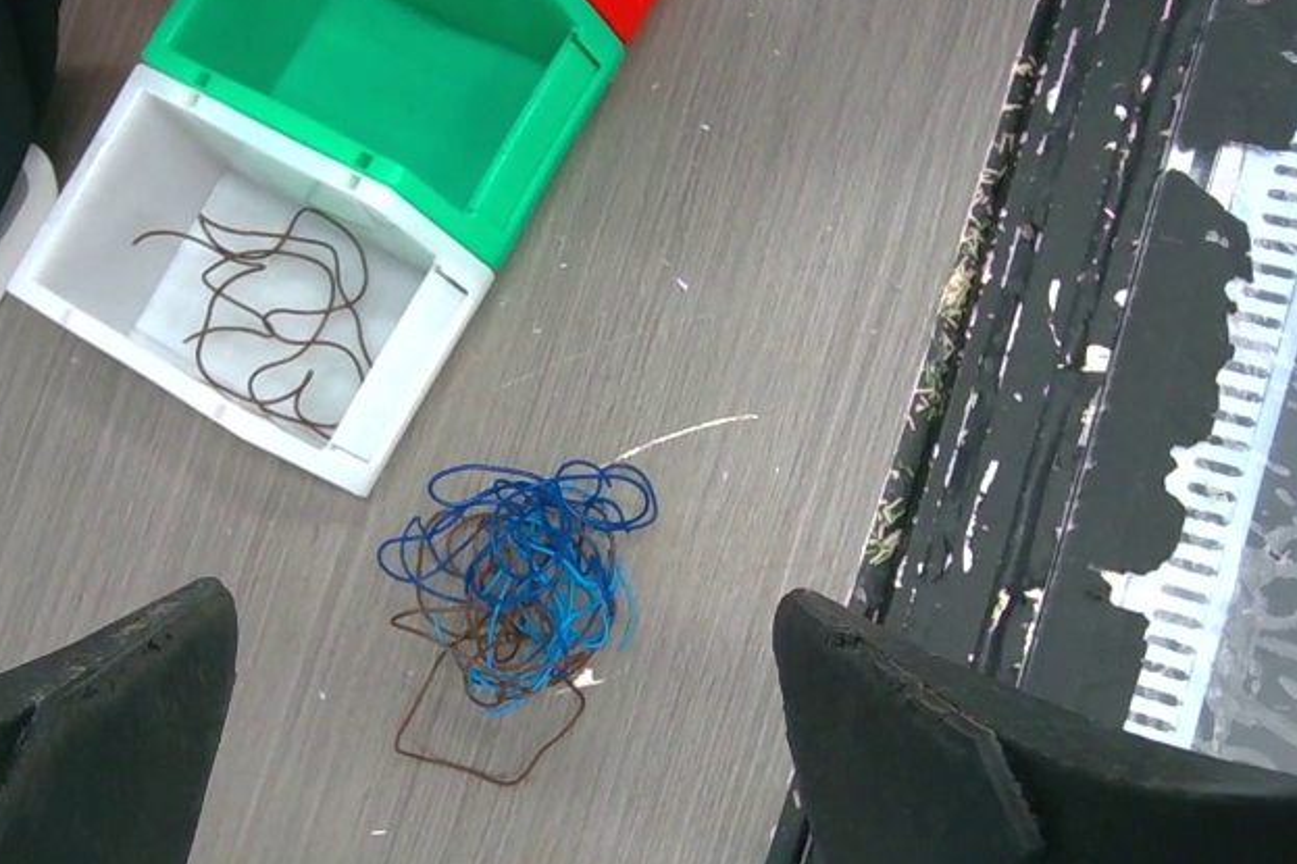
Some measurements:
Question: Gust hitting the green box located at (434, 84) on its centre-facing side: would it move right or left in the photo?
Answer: left

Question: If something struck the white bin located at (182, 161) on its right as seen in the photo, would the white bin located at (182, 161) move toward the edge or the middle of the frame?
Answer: the edge

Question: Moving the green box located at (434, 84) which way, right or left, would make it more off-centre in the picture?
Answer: left

